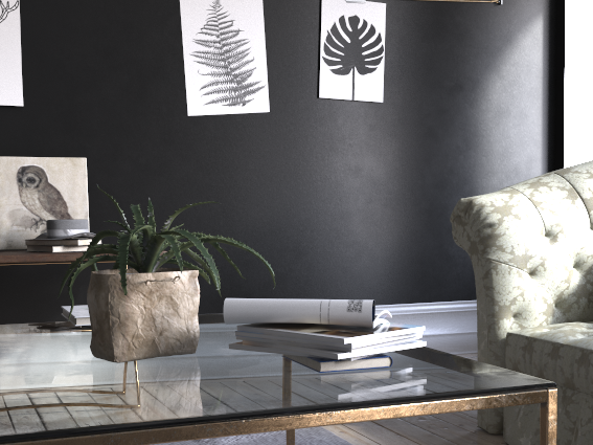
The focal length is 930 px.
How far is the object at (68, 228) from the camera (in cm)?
422.9
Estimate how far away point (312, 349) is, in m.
2.015
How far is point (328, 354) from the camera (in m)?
2.002
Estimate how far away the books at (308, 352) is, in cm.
204.5
